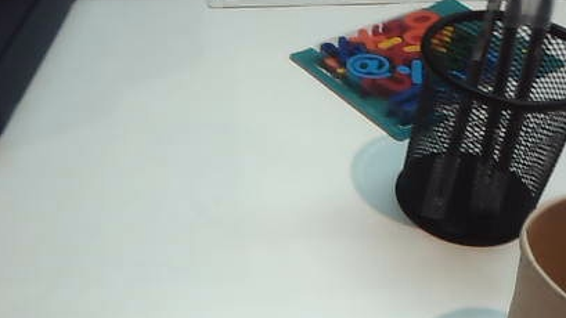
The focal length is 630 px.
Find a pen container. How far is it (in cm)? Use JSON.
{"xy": [497, 112], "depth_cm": 29.5}
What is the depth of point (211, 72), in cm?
47.2
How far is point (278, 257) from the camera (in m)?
0.345
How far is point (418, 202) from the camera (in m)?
0.362
